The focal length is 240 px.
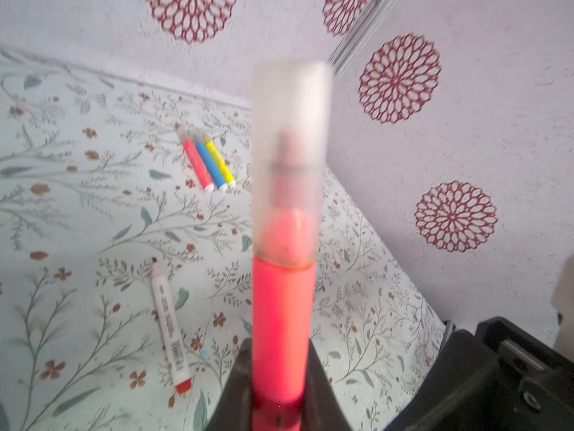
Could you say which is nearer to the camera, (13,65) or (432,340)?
(13,65)

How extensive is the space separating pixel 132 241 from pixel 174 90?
371 mm

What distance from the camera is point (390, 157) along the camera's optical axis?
70.4 cm

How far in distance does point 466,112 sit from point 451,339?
2.061ft

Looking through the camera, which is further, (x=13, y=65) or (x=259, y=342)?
(x=13, y=65)

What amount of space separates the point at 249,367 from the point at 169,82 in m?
0.59

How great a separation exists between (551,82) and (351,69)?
443 millimetres

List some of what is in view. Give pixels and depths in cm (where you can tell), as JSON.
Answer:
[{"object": "pale cap", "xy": [290, 149]}, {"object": "white-barrelled pen", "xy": [169, 324], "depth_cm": 23.8}]

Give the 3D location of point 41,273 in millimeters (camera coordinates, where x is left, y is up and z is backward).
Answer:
(222, -50, -211)

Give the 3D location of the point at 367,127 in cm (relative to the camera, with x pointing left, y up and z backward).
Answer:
(-24.0, 24.9, -73.3)

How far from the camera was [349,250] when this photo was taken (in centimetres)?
55.6

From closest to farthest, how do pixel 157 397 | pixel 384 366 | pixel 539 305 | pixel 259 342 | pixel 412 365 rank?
pixel 259 342 < pixel 157 397 < pixel 384 366 < pixel 412 365 < pixel 539 305

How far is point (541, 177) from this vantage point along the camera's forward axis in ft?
1.71

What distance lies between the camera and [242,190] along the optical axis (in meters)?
0.45

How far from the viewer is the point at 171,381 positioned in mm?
226

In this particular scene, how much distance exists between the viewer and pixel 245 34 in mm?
536

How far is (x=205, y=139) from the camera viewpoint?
0.45 m

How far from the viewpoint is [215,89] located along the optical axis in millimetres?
602
